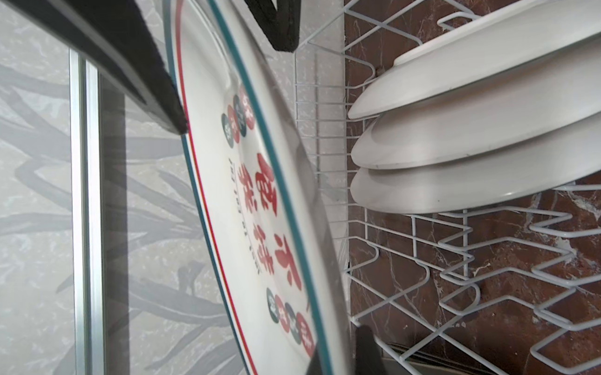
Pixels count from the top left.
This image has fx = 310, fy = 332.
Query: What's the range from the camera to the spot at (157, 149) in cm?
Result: 51.6
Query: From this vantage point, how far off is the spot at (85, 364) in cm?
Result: 46.7
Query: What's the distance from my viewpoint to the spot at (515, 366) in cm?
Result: 28.7
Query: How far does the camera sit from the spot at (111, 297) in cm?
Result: 50.9
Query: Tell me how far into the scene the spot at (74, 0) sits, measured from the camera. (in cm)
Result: 7.5
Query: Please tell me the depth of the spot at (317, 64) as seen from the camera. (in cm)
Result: 59.1
